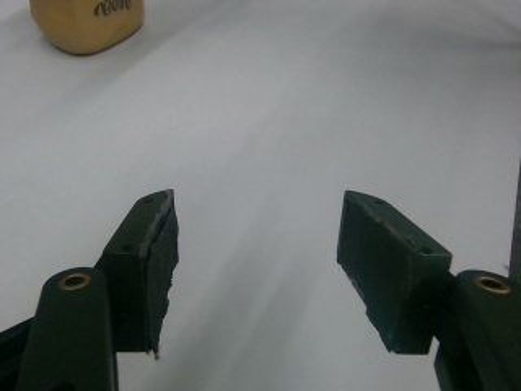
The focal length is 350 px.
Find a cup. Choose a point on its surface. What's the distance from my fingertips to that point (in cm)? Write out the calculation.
Where the fingertips would meet: pixel (258, 219), depth ≈ 11.4 cm
Cup: pixel (85, 25), depth ≈ 25.1 cm
Forward = object depth − fingertip depth = 25.1 − 11.4 = 13.7 cm
Right of the fingertips ≈ -11.2 cm
Down from the fingertips ≈ -12.9 cm
Straight-line distance = √(forward² + right² + down²) = √(13.7² + (-11.2)² + (-12.9)²) = 21.9 cm
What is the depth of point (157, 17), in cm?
30.9
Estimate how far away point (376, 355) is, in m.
0.164
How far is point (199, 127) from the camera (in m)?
0.238
